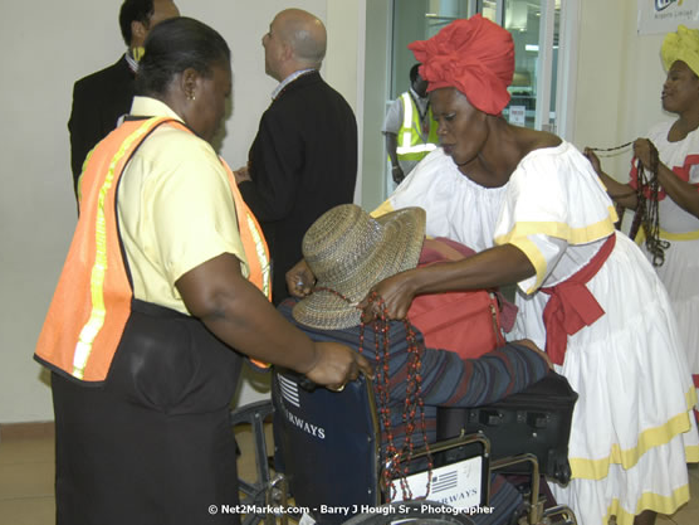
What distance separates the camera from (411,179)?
2236 mm

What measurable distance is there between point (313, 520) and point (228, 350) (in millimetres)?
519

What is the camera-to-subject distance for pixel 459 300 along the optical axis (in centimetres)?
177

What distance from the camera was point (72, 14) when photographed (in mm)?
3345

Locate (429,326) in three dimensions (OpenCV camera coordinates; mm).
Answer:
(191, 154, 1713)

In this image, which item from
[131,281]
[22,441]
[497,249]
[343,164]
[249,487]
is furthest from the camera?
[22,441]

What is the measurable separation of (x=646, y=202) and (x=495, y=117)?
5.81ft

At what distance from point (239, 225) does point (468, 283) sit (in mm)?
556

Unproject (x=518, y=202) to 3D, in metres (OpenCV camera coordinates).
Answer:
(0.42, -0.15, 1.75)

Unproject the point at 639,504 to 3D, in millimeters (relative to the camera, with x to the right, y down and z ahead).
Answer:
(823, 686, 2024)

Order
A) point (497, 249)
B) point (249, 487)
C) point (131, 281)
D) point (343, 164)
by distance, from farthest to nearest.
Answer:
1. point (343, 164)
2. point (249, 487)
3. point (497, 249)
4. point (131, 281)

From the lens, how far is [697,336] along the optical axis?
3.38 meters

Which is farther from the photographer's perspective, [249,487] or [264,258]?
[249,487]

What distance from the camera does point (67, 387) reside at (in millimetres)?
1506

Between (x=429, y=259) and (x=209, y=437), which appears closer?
(x=209, y=437)

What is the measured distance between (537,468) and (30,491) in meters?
2.39

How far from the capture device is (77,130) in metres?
3.13

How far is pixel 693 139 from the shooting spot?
3250mm

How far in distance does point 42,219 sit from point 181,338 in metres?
2.37

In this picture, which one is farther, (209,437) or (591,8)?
(591,8)

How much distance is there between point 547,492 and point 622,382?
1.28ft

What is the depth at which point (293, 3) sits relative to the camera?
357 centimetres

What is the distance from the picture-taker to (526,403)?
1774 millimetres
